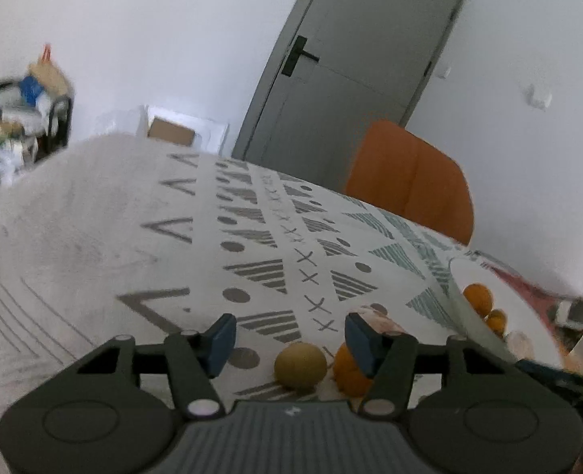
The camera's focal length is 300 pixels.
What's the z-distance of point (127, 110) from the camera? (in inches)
I'd say 47.7 inches.
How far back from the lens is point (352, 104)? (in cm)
Estimated at 153.8 centimeters.
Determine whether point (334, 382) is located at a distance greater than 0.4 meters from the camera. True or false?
false
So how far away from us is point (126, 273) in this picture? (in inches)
About 6.5 inches from the camera.
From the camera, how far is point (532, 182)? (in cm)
That's 82.4 centimeters.
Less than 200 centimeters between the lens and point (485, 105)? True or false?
true
